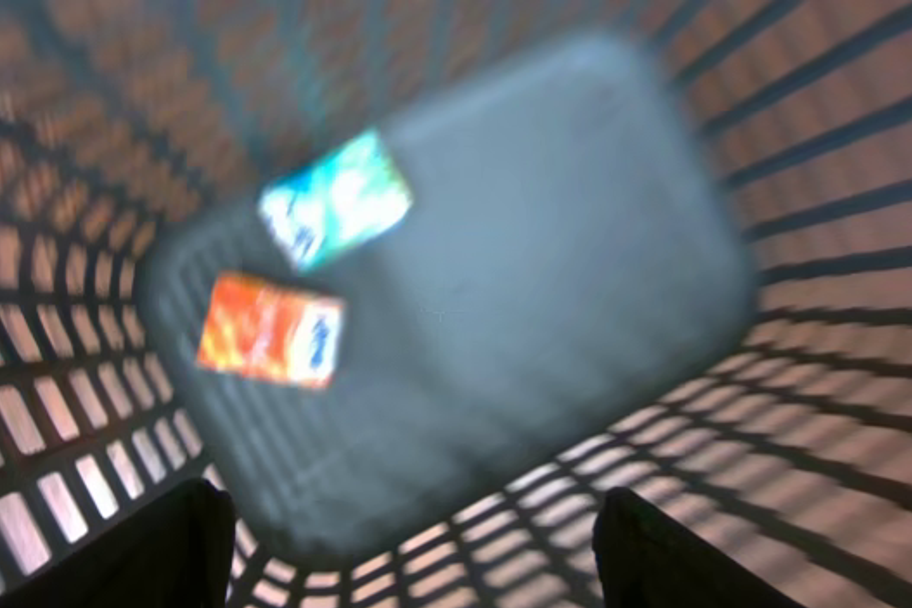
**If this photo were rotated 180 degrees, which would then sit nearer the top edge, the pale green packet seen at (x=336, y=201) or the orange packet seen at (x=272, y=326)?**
the orange packet

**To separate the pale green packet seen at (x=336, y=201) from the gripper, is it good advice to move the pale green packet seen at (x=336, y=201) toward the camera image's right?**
no

